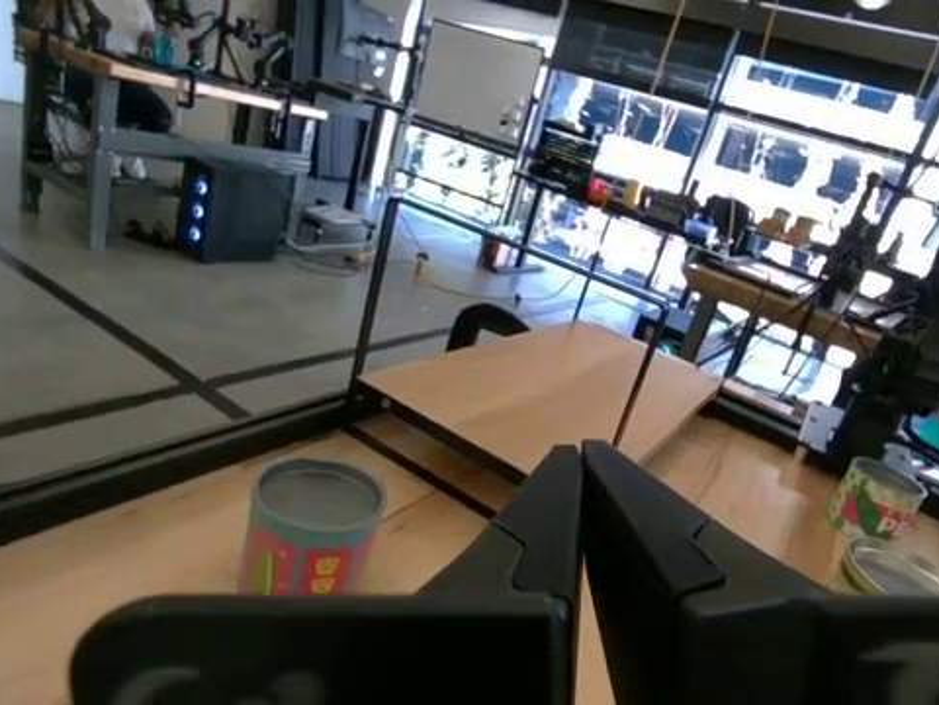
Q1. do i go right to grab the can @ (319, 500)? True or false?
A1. False

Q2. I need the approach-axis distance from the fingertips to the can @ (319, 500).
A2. 179 mm more.

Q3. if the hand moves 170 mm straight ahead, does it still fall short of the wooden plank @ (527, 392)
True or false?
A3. True

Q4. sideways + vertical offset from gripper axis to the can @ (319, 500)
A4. The sideways and vertical offset from the gripper's axis to the can @ (319, 500) is 111 mm to the left and 121 mm down.

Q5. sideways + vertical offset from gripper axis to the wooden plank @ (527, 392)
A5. It's 5 mm to the left and 155 mm down.

